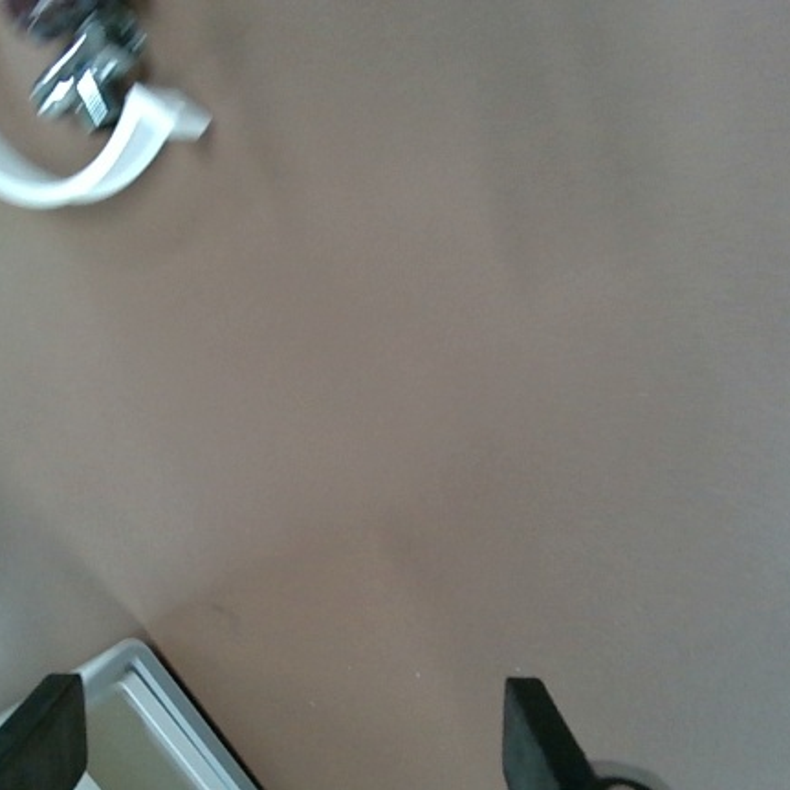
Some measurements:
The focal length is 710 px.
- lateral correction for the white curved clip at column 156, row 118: left
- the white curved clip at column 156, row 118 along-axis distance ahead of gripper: 152 millimetres
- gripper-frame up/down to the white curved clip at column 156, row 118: 189 millimetres up
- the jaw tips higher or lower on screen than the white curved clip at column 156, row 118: lower
